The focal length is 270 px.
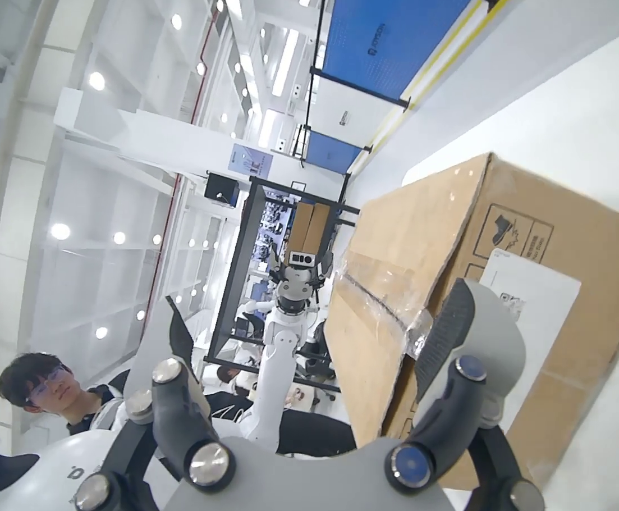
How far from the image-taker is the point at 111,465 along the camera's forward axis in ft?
0.202

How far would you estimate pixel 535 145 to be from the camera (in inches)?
12.81

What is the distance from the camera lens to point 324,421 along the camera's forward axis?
1.017m

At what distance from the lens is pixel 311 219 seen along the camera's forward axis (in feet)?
3.785

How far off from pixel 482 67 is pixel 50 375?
8.579 ft

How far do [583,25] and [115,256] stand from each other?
5.720 m

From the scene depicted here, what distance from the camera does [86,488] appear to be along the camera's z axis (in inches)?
2.12

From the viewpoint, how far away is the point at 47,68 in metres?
2.812

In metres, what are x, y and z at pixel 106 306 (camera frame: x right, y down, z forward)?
(-3.423, 0.891, 4.499)

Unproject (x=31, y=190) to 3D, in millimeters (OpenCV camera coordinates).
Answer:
(-3222, -750, 3069)

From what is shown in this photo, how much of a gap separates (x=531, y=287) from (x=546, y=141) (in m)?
0.244

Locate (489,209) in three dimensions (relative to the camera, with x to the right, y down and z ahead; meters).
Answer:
(0.118, -0.028, 0.173)

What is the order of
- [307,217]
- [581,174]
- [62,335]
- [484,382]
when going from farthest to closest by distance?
[62,335]
[307,217]
[581,174]
[484,382]

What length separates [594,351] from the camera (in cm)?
18.4

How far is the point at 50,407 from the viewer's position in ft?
2.669

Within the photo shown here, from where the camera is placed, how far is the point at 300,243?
3.752 ft

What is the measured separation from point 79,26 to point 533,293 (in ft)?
14.603

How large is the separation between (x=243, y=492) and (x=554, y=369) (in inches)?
9.61

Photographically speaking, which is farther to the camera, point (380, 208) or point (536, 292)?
point (380, 208)

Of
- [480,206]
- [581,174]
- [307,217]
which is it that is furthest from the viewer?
[307,217]

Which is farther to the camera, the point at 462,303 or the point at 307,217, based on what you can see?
the point at 307,217

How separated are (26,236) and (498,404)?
4547 mm

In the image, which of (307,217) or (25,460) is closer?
(25,460)
